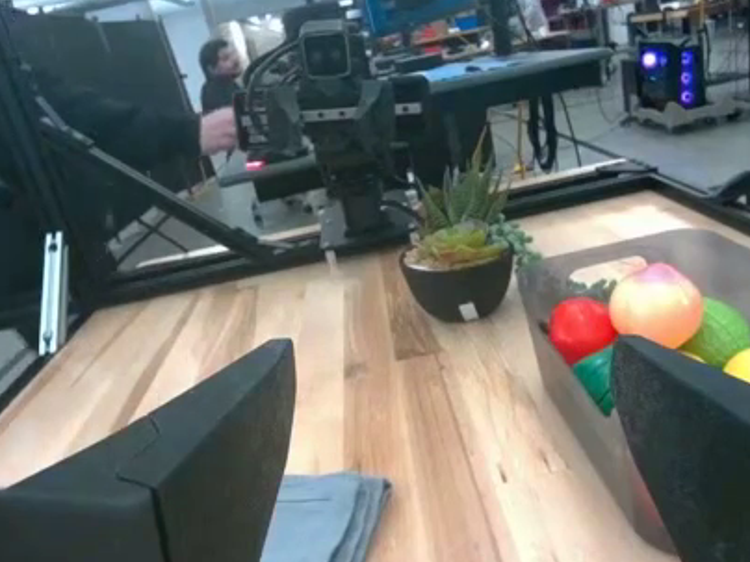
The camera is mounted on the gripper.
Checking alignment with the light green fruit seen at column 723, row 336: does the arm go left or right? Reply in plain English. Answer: In this image, the light green fruit seen at column 723, row 336 sits on the gripper's right.
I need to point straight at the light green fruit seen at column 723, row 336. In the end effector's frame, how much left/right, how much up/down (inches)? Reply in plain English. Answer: The in-plane displacement from the gripper axis to the light green fruit seen at column 723, row 336 amounts to 7.3 in to the right and 4.6 in down.
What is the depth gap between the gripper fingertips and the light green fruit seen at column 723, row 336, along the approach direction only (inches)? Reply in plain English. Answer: To be level with the light green fruit seen at column 723, row 336, the gripper must still advance 9.0 in.
